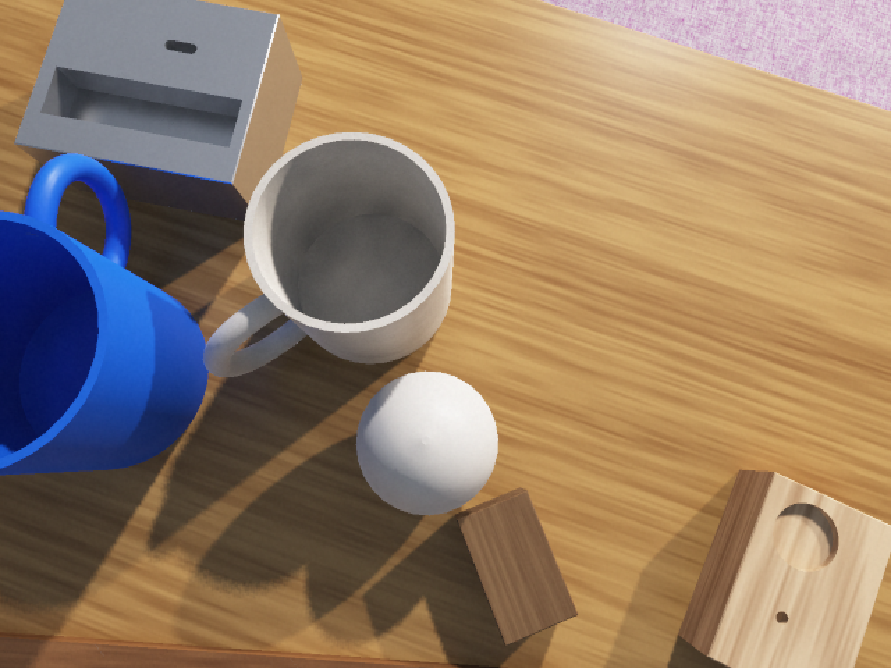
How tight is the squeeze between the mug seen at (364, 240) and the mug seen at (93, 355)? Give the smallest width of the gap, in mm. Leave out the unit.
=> 16
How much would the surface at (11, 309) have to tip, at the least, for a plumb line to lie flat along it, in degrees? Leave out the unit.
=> 0
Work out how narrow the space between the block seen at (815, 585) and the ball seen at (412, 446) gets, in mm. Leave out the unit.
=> 102
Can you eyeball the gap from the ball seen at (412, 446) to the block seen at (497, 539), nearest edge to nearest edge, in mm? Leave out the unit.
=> 5
